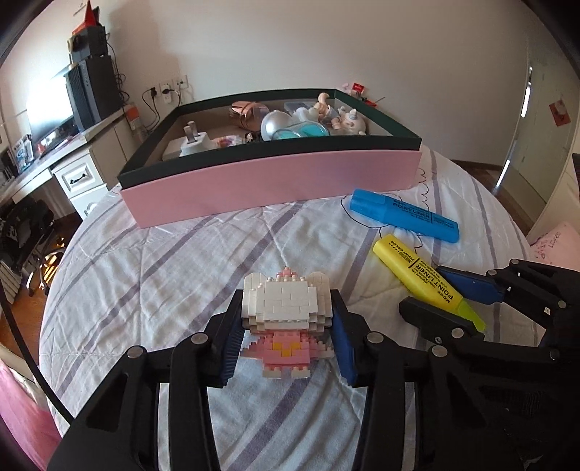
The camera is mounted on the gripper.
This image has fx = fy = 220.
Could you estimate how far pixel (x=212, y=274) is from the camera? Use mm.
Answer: 145mm.
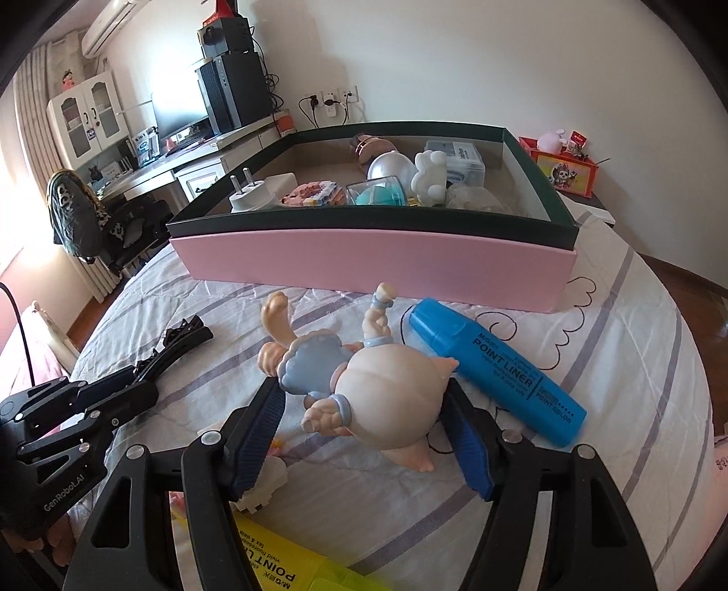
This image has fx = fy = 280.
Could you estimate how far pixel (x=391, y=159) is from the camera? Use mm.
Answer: 210mm.
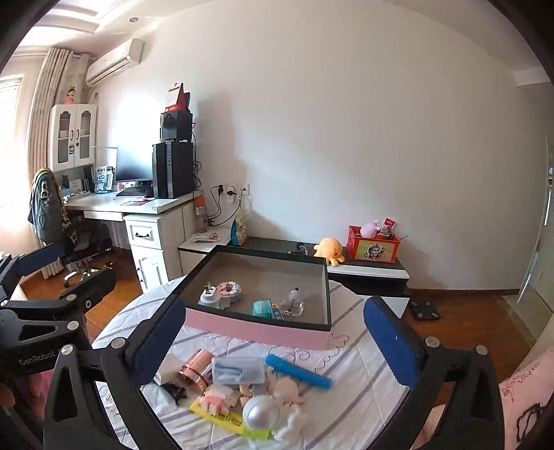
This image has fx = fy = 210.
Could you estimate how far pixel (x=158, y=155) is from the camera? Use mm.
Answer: 1138mm.
